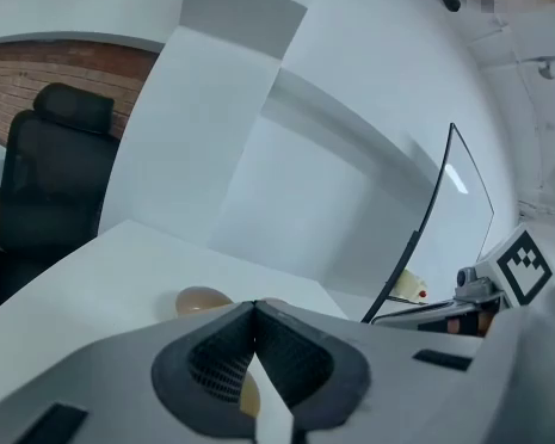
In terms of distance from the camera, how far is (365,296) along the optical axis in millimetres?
1189

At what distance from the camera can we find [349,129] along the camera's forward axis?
82.6 cm

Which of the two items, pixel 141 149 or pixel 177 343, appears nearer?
pixel 177 343

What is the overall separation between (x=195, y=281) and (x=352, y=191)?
2.784 feet

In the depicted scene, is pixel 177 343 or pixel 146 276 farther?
pixel 146 276

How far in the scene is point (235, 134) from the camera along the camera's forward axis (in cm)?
53.5

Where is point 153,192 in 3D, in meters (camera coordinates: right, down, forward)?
(-0.406, -0.096, 0.505)

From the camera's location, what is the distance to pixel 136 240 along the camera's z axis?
1.353 feet

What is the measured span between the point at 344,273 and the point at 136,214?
1.10 meters

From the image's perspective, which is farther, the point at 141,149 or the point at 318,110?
the point at 318,110

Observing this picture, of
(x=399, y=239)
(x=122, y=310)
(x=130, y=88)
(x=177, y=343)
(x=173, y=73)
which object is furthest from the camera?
(x=399, y=239)

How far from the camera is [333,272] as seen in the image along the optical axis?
1.04m

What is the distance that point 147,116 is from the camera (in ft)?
1.44

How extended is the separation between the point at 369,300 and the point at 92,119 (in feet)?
6.02

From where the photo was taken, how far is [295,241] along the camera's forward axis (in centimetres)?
90.8

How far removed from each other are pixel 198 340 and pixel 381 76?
1065 mm

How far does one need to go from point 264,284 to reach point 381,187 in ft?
2.79

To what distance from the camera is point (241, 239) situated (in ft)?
2.71

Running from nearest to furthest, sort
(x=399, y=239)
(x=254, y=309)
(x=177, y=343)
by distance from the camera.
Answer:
(x=177, y=343), (x=254, y=309), (x=399, y=239)

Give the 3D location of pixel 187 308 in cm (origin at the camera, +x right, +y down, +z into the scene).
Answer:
(-15.5, 15.7, 28.1)

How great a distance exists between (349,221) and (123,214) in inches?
40.73

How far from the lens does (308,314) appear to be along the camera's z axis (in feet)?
0.31

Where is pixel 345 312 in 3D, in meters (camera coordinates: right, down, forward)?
(0.485, 0.626, 1.183)
